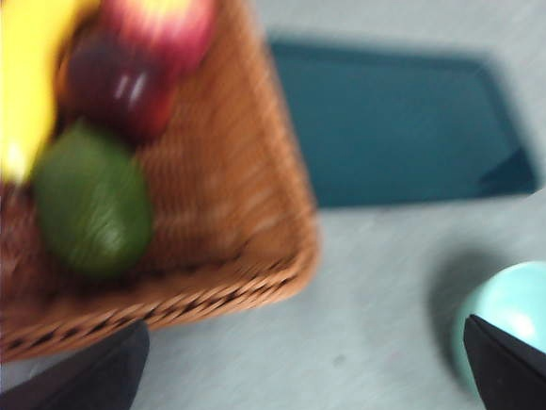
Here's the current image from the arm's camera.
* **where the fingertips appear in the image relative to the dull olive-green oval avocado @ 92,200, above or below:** below
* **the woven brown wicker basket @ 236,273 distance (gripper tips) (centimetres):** 13.9
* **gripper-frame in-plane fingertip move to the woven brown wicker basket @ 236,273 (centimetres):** left 4.4, then down 4.5
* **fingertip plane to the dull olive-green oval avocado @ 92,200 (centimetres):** 11.0
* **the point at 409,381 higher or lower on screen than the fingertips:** lower
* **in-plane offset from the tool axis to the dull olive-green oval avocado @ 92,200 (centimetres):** left 11.4, then up 0.5
